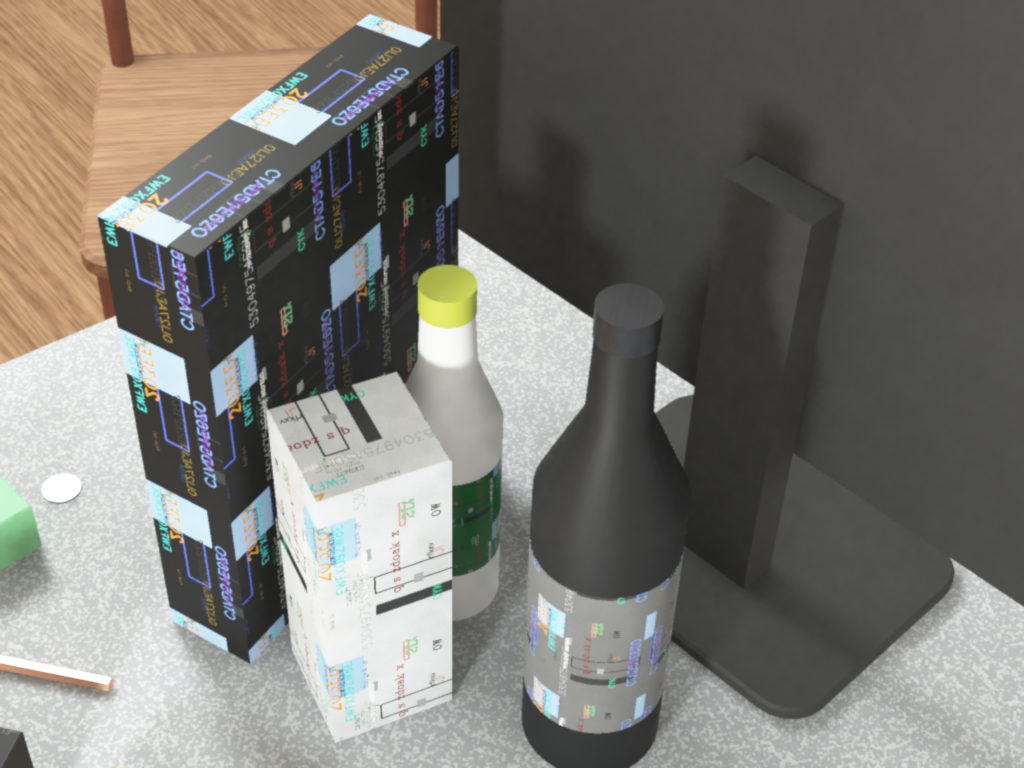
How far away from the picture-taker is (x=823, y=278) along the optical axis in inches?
32.70

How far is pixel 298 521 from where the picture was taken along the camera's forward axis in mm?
819

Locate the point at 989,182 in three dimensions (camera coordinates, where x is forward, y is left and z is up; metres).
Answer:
(0.733, -0.212, 0.090)

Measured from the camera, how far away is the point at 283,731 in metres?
0.906

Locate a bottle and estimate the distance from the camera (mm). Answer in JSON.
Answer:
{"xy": [605, 554], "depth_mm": 765}

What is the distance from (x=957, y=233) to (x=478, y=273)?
49.4cm

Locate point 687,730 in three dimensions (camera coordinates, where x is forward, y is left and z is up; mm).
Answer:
(913, -97, -192)

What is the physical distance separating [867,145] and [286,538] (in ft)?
1.165

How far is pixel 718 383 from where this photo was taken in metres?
0.899

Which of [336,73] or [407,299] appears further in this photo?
[407,299]

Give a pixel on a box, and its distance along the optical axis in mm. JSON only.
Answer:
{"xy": [365, 551], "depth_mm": 807}

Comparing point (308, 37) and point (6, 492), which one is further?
point (308, 37)

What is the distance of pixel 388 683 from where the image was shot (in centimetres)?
88.6

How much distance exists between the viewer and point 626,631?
2.644 ft

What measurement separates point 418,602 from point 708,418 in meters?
0.196

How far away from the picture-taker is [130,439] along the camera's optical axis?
1066mm

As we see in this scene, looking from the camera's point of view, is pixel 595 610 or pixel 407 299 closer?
pixel 595 610

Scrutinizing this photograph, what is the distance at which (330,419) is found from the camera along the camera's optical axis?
31.88 inches

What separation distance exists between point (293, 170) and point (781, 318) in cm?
25.5
